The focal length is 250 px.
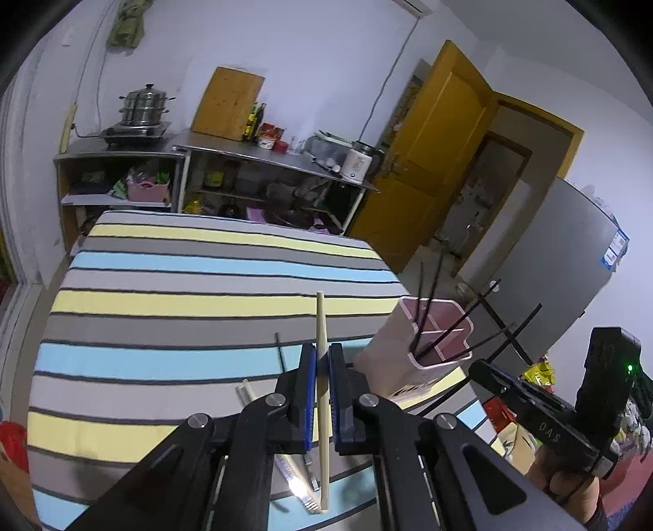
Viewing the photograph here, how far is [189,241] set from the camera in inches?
18.11

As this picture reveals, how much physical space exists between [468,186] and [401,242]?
83.14 inches

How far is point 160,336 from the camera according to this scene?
28.6 centimetres

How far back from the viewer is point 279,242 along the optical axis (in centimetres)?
58.5

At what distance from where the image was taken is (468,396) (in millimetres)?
423

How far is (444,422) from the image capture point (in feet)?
0.211

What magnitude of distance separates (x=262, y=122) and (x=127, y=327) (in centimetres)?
149.1

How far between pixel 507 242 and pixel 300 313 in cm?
296.0

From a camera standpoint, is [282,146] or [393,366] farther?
[282,146]

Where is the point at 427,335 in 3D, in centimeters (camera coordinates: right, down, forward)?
(14.7, 7.1, 32.7)

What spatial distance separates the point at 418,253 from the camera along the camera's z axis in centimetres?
305.1

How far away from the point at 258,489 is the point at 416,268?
112.41 inches

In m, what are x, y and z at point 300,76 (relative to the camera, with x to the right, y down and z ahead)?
(-0.139, -1.293, 1.154)

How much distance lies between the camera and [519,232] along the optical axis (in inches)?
85.92

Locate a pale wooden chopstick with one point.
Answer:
(321, 327)

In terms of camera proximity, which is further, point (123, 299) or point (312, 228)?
point (312, 228)

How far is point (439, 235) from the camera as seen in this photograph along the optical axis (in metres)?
3.534

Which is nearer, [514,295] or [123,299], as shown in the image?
[123,299]
